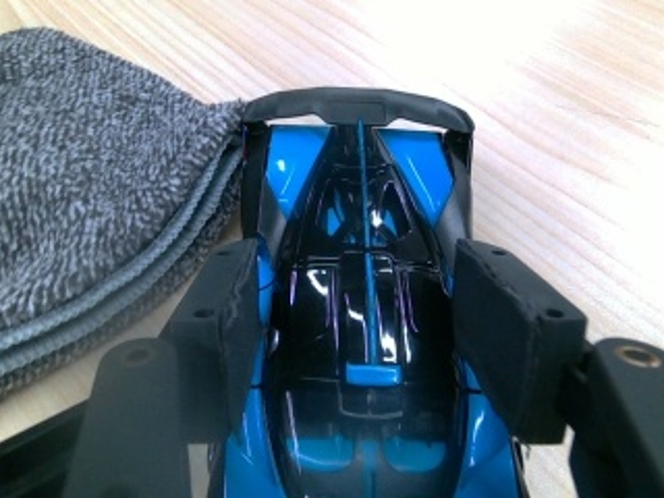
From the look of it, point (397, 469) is 3.1 inches from the camera.
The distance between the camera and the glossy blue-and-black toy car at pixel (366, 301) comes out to 3.4 inches.
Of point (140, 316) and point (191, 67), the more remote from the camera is point (191, 67).
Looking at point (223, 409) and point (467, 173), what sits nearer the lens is point (223, 409).
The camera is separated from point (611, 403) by 2.3 inches.
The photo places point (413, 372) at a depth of 3.3 inches.
